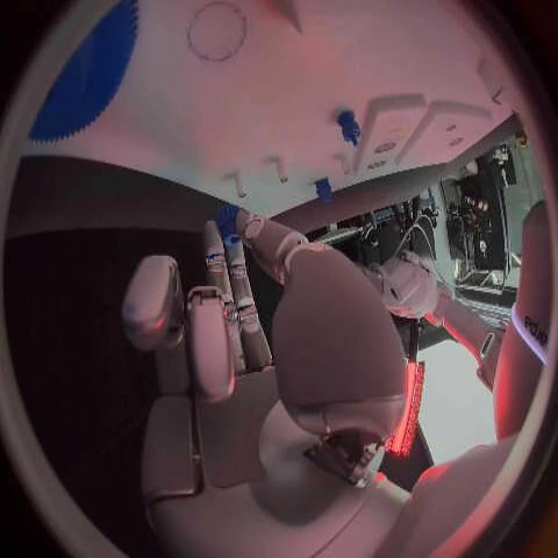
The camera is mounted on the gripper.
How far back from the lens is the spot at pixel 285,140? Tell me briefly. 111 mm from the camera.
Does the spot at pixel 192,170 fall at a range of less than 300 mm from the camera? yes
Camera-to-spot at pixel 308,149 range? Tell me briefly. Somewhere near 130 mm.
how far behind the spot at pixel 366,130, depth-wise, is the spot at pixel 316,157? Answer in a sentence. The spot at pixel 316,157 is farther by 43 mm.
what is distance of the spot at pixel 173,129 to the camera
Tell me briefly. Somewhere near 68 mm.
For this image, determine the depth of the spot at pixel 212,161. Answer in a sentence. It's 109 mm away.
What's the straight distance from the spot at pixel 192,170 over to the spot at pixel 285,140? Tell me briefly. Roughly 80 mm.
